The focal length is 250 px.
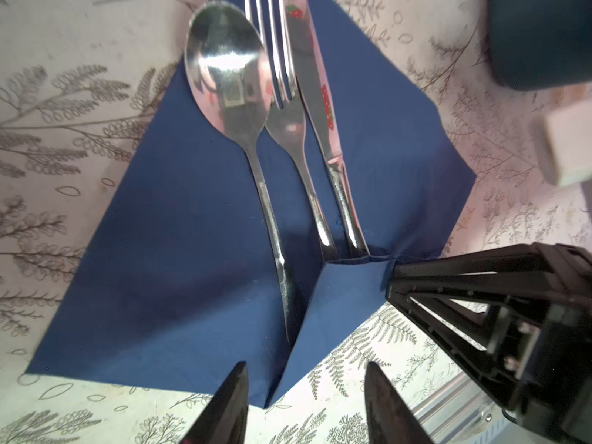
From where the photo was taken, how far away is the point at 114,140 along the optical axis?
0.10 m

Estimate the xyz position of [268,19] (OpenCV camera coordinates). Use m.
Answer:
(-0.012, -0.085, 0.116)

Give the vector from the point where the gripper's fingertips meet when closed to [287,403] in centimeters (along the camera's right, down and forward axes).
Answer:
(-0.9, 5.7, 6.7)

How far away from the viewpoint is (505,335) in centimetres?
11.6

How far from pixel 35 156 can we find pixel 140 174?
0.03m

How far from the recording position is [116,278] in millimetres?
110

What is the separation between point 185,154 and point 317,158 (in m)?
0.07

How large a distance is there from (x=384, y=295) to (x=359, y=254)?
38 mm

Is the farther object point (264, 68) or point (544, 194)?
point (544, 194)

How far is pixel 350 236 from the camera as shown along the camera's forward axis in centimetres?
15.3

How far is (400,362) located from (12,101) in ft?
0.85

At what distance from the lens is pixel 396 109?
0.15 metres

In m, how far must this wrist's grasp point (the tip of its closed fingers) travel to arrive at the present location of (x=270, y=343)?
0.06

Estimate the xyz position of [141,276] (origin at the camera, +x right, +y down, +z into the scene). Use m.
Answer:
(-0.068, 0.023, 0.113)

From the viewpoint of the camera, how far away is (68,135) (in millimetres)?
99

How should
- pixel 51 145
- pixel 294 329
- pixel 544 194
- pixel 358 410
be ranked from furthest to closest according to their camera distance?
pixel 544 194 → pixel 358 410 → pixel 294 329 → pixel 51 145

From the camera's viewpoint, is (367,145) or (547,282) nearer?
(547,282)

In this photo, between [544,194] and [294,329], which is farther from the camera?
[544,194]

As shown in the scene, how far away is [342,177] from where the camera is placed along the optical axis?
14.4 centimetres

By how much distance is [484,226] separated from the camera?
214mm

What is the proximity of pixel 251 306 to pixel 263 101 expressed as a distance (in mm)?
97

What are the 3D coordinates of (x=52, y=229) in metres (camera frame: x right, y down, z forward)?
(-0.094, 0.003, 0.101)

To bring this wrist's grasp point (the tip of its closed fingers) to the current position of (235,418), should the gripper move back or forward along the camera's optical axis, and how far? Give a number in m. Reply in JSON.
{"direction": "back", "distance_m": 0.018}

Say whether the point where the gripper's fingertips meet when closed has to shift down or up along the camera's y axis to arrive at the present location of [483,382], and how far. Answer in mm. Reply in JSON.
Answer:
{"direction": "down", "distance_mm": 24}

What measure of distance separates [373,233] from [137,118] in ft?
0.45

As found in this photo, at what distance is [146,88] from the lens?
0.349ft

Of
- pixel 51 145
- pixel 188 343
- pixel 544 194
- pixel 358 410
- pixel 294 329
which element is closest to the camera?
pixel 51 145
